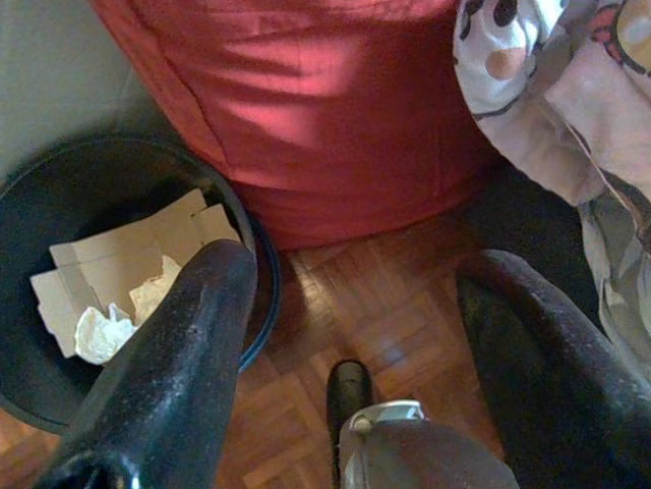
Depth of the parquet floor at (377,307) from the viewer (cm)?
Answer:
about 66.4 centimeters
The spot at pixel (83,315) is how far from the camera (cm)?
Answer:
about 48.3 centimeters
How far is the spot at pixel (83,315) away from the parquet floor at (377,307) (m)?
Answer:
about 0.414 meters
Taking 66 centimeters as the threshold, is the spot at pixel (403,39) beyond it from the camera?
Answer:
no
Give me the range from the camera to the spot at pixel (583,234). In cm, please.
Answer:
about 41.8 centimeters
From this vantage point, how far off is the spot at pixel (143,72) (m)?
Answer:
about 0.278 meters
